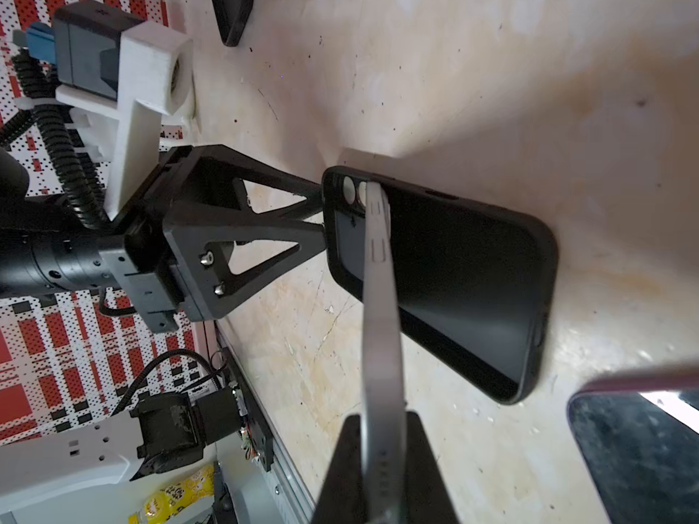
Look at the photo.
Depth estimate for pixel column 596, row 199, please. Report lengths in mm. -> 107
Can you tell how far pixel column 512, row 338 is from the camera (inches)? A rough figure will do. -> 6
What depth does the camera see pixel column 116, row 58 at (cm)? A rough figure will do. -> 16
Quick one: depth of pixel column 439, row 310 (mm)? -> 175
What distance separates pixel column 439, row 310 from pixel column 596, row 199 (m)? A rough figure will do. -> 0.09
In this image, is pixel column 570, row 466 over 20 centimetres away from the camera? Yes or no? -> no
